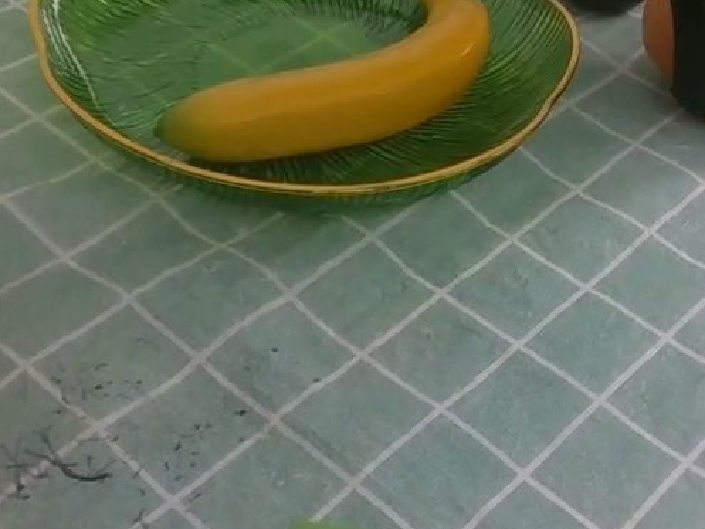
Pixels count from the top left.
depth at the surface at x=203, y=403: 48.3 cm.
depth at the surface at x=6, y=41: 64.7 cm.
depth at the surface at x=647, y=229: 58.5 cm.
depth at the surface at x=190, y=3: 67.7 cm.
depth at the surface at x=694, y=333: 53.6 cm.
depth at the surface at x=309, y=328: 51.7 cm.
